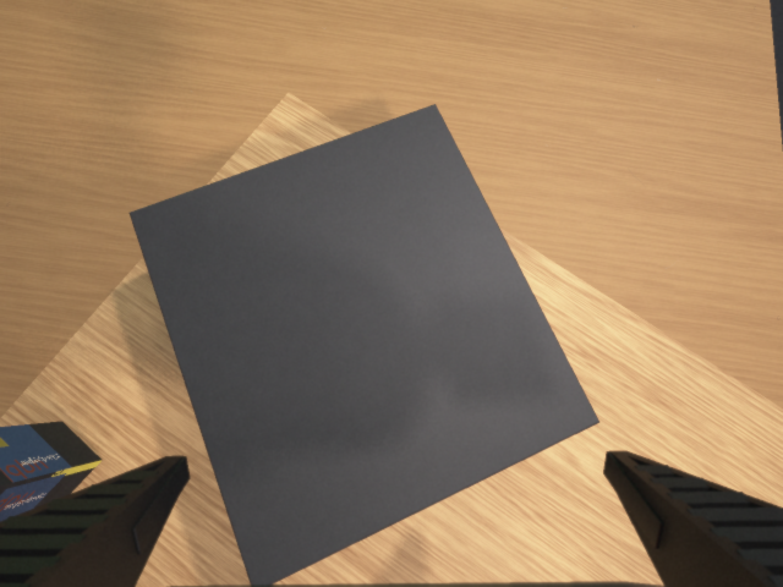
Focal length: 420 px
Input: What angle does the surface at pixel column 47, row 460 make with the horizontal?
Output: Approximately 90 degrees.
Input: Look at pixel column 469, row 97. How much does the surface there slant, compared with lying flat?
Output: Approximately 0 degrees.
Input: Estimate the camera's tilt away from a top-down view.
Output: Approximately 13 degrees.
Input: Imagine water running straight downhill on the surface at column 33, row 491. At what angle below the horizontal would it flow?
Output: Approximately 90 degrees.
